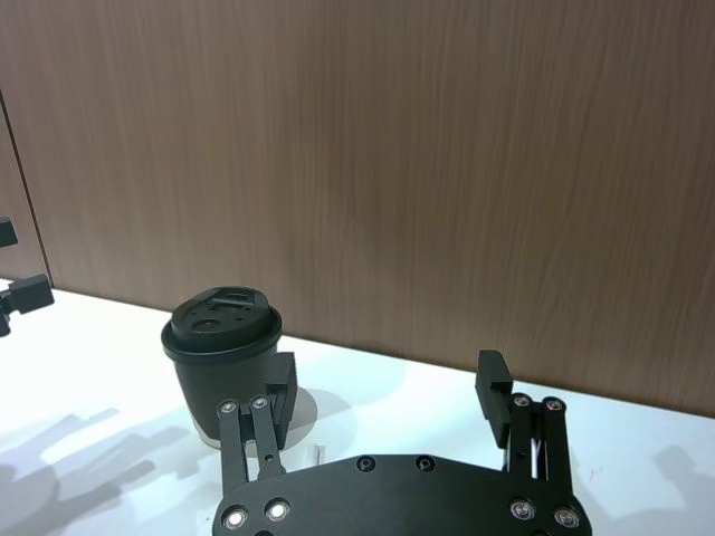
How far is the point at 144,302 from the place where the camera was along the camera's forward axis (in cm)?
56.9

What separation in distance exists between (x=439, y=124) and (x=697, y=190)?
7.89 inches

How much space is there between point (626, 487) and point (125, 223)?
1.857ft

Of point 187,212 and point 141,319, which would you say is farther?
point 141,319

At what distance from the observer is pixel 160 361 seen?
1.488 feet

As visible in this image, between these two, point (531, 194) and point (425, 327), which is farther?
point (425, 327)

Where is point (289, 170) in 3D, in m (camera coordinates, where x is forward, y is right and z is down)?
(0.431, -0.068, -0.096)

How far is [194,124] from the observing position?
448mm

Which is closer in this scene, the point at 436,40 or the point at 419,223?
the point at 436,40

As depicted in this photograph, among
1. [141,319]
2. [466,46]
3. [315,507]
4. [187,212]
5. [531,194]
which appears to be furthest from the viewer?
[141,319]

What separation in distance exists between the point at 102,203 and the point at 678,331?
2.031 feet

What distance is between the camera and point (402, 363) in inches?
17.74

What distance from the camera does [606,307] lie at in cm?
37.8

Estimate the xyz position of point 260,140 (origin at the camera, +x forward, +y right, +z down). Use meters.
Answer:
(0.429, -0.096, -0.125)

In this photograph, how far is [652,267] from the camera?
0.35 meters

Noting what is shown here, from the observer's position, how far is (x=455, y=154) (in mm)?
374

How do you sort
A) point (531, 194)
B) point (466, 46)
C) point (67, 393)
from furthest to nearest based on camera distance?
point (67, 393), point (531, 194), point (466, 46)

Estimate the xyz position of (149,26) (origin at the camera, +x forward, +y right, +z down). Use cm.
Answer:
(42.4, -20.5, -23.6)

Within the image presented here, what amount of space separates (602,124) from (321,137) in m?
0.23

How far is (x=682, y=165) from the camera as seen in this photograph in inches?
12.68

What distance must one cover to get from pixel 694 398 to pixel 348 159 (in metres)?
0.37

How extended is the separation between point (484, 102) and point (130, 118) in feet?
1.21

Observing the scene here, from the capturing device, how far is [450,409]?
0.39 meters
